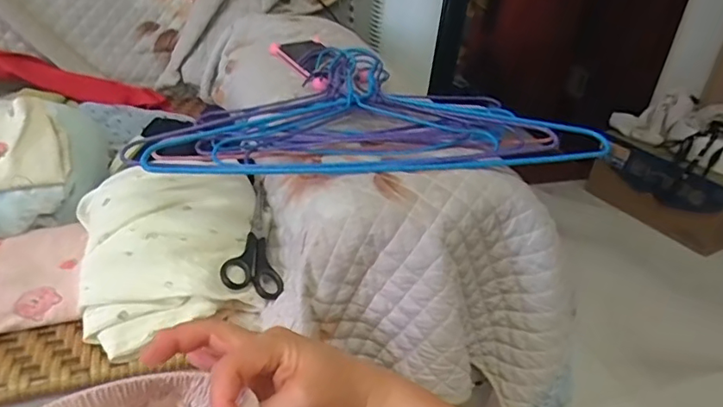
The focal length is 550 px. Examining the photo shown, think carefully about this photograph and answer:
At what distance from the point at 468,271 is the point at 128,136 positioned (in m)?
0.608

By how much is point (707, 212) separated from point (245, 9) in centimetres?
122.5

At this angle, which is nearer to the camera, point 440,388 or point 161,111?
point 440,388

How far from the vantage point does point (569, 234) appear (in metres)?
1.684

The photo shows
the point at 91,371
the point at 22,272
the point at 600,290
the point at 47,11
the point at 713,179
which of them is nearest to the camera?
the point at 91,371

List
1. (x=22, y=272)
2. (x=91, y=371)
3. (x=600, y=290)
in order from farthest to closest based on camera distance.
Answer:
(x=600, y=290)
(x=22, y=272)
(x=91, y=371)

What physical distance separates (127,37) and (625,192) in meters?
1.312

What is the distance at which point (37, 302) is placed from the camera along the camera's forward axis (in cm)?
54.4

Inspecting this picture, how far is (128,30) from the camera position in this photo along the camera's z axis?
101.4 centimetres

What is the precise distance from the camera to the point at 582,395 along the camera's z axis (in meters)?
1.082

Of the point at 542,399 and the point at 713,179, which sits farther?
the point at 713,179

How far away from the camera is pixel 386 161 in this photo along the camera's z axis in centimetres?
55.9

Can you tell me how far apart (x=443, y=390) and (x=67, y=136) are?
1.772 ft

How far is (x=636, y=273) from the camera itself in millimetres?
1369

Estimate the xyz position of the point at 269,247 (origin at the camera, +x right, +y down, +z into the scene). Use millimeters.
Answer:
(-107, 51, 639)

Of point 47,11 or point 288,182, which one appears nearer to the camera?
point 288,182

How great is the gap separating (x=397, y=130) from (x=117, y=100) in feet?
2.055

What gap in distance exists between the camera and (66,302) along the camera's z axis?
21.68 inches

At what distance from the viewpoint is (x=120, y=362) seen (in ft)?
1.674

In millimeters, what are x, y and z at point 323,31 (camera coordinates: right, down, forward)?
(-65, -294, 939)

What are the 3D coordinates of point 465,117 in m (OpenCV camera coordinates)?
(0.114, -0.094, 0.604)

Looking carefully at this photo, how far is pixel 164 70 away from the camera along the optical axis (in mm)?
1042

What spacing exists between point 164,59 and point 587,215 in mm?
1238
